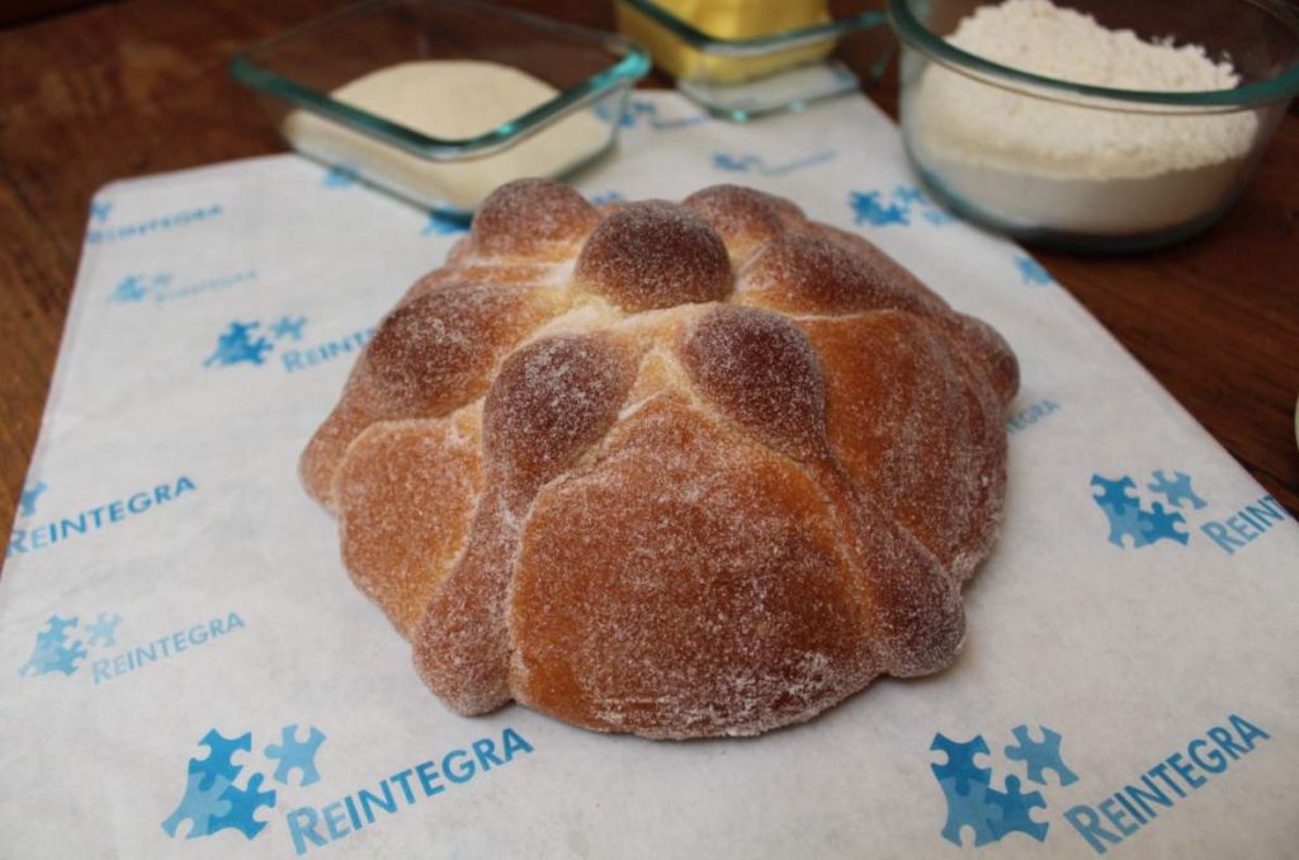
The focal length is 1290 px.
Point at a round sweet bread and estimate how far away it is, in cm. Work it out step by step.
Pixel: (665, 466)
Edges: (302, 466), (1004, 466)
Span in pixels = 1004 - 302 = 702 px
Physical span ≈ 18.5 cm
Depth = focal length * physical span / span in pixels = 1290 * 18.5 / 702 = 34.0 cm
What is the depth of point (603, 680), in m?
0.332
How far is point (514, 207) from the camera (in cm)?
39.8
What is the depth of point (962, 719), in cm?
35.0
